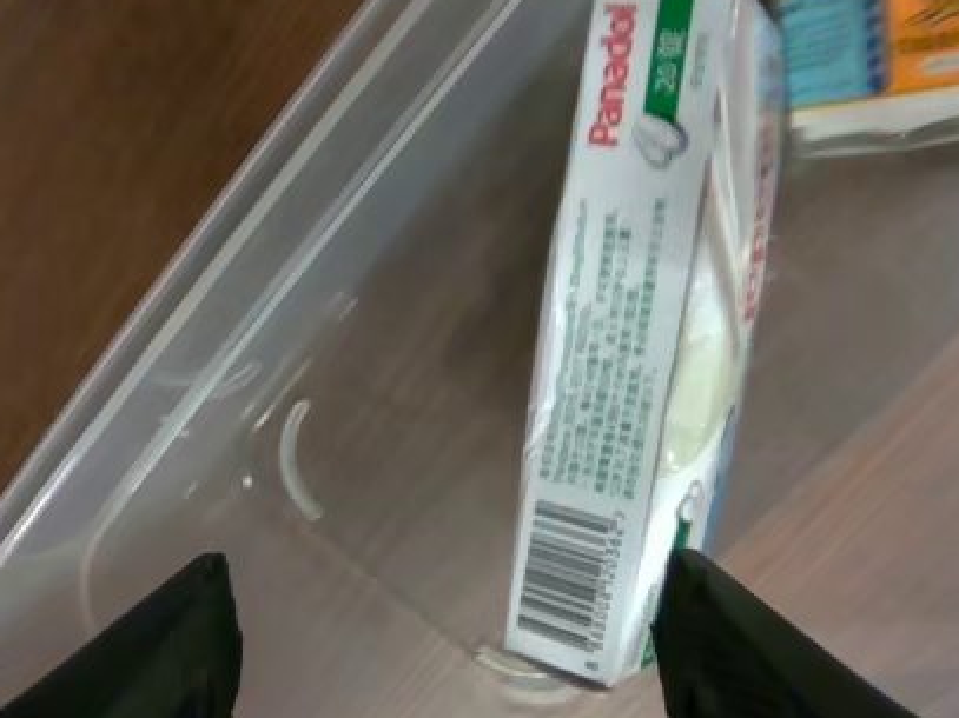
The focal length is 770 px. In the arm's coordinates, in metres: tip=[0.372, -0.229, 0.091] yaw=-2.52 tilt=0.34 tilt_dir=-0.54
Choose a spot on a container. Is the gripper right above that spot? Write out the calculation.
Container: pixel (288, 429)
Where the gripper would land: (505, 401)
Error right in the picture ≈ -0.056 m
Error up in the picture ≈ -0.010 m
Picture right, in the arm's axes = (cos(yaw), sin(yaw)) = (cos(-2.52), sin(-2.52)) = (-0.813, -0.582)
Picture up, in the arm's axes = (-sin(yaw), cos(yaw)) = (0.582, -0.813)
Move = error right × picture right + error up × picture up = -0.056 × (-0.813, -0.582) + (-0.010) × (0.582, -0.813) = (0.040, 0.041) m
New position = tip + move = (0.372, -0.229) + (0.040, 0.041) = (0.412, -0.188) m
Length of the move = √(0.040² + 0.041²) = 0.057 m
Lined up (within 0.02 m)? 0.057 ≥ 0.02, so no
